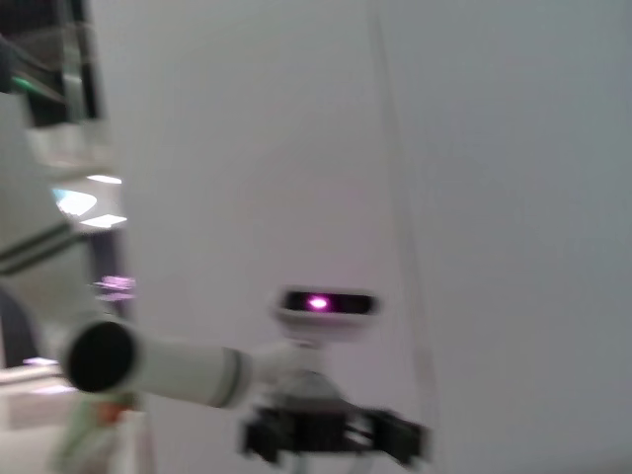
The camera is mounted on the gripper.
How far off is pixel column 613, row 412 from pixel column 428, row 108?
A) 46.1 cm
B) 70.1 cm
A
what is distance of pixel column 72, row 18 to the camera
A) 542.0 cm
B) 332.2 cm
B
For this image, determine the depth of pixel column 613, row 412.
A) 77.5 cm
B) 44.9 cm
A
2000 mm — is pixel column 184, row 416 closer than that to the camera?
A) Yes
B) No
A
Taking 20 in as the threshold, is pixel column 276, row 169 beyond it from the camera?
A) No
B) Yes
B
